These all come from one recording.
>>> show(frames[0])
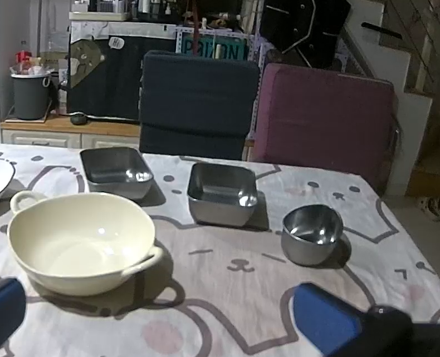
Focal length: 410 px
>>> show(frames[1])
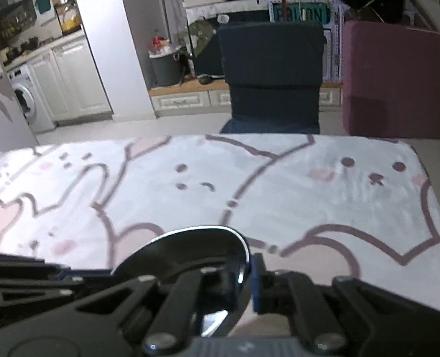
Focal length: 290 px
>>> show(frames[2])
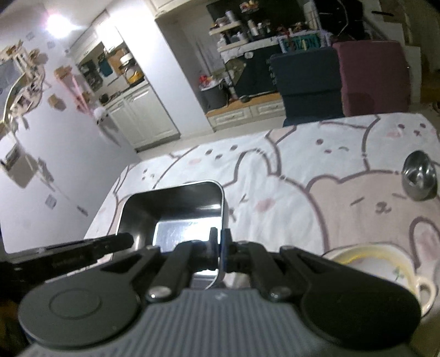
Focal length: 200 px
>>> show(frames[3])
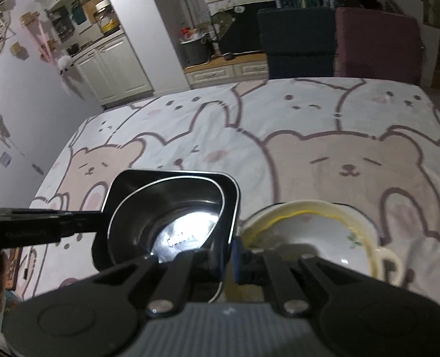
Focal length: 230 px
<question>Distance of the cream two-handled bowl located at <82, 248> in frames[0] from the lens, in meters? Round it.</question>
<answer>0.5 meters.</answer>
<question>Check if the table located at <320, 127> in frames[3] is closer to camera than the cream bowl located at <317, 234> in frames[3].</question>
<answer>Nope.</answer>
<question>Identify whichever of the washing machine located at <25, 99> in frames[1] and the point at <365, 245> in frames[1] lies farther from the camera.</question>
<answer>The washing machine located at <25, 99> in frames[1].</answer>
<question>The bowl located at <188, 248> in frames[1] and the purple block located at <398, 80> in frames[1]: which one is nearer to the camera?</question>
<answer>The bowl.</answer>
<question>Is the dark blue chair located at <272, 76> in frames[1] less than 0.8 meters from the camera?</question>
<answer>Nope.</answer>
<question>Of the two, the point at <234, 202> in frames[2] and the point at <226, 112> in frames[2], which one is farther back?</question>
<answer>The point at <226, 112> in frames[2].</answer>
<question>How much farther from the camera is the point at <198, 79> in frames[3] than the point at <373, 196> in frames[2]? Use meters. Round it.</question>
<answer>1.9 meters.</answer>
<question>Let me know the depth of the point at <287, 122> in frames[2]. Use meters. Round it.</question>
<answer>1.2 meters.</answer>
